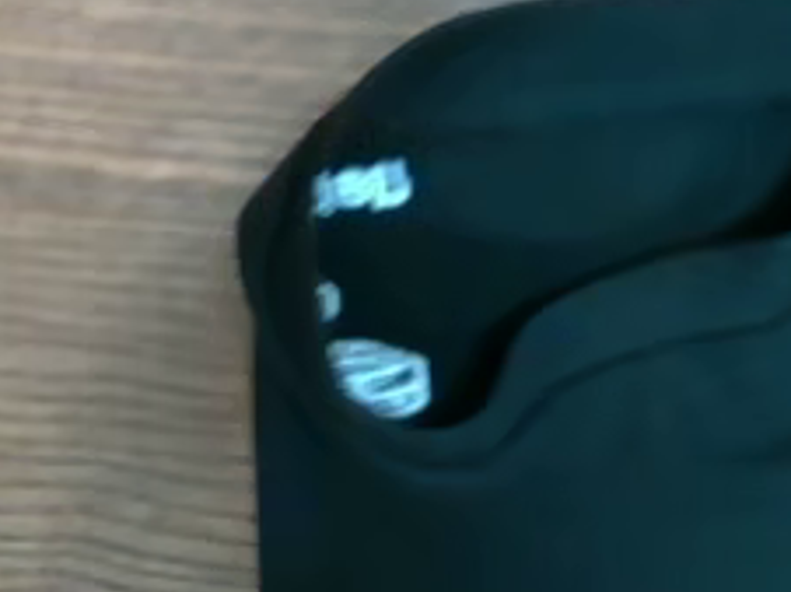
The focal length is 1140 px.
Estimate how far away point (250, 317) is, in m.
0.206
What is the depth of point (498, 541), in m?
0.205
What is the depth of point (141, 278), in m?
0.207
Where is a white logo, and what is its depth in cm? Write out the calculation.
Location: (379, 373)
Endpoints: (337, 380), (428, 380)
Apparent span = 428 − 337 = 91 px
Actual span ≈ 1.6 cm
Distance from the camera = focal length × actual span ÷ apparent span = 1140 × 1.6 ÷ 91 = 20.0 cm
